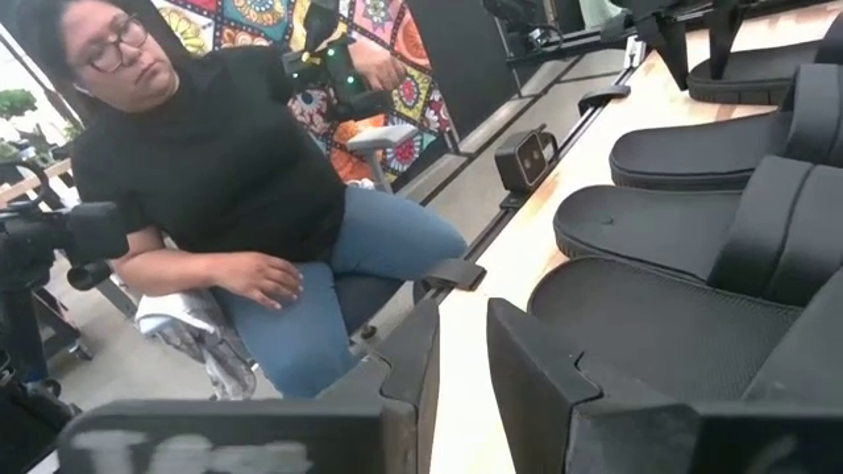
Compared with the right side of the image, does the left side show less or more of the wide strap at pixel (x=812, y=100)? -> less
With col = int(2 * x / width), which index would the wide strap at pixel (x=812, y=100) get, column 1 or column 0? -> column 1
